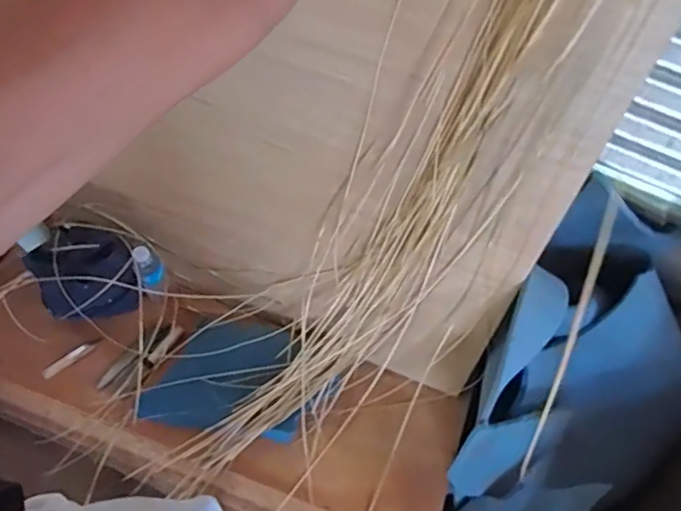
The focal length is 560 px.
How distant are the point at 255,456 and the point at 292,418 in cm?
10.4

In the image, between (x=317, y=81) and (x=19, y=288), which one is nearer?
(x=317, y=81)

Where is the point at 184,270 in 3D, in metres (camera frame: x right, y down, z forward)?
(-0.328, 0.033, 1.174)

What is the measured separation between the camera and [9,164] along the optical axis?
0.20 meters

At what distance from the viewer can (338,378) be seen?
3.565ft

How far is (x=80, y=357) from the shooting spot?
45.95 inches

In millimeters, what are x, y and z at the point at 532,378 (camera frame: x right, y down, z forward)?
(341, 219, 1000)

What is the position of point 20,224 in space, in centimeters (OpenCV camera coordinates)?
(-13.2, -1.3, 23.1)

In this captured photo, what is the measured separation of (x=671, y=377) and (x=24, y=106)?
3.996 ft

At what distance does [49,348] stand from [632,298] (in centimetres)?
114.6

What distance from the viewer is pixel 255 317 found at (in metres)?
1.14

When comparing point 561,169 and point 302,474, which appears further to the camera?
point 302,474

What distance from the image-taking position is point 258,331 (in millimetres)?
1129

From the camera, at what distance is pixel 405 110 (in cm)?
80.8

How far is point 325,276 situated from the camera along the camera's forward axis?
1.06 meters

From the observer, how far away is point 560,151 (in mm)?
756

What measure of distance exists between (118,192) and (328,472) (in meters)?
0.68

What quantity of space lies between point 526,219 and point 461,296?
0.681ft

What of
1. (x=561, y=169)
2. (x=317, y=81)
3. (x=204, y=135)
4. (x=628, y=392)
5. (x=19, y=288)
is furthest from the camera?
(x=19, y=288)

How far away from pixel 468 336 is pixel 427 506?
0.34 m

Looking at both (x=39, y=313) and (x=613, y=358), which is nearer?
(x=613, y=358)

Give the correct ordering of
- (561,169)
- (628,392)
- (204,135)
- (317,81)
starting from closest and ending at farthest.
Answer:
(561,169), (317,81), (204,135), (628,392)

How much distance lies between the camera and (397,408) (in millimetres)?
1119
